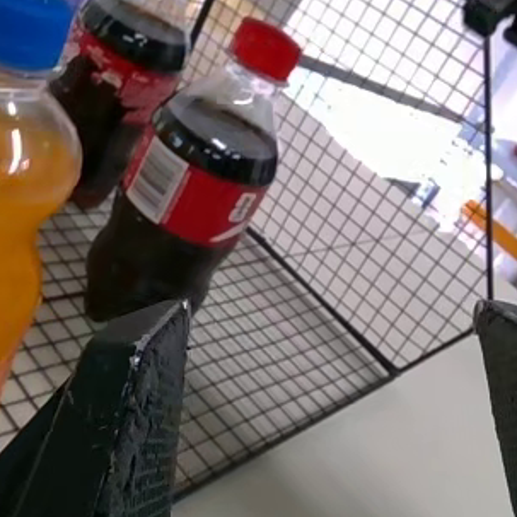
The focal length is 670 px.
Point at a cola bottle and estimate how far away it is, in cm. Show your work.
Pixel: (200, 173)
Edges: (139, 150), (257, 209)
Span in the image = sqrt((257 - 139)**2 + (209 - 150)**2) = 132 px
Actual span ~ 5.6 cm
Depth = focal length * actual span / span in the image = 670 * 5.6 / 132 = 28.4 cm
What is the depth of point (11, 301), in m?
0.192
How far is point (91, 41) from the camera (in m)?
0.324
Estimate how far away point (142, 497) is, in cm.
7.2
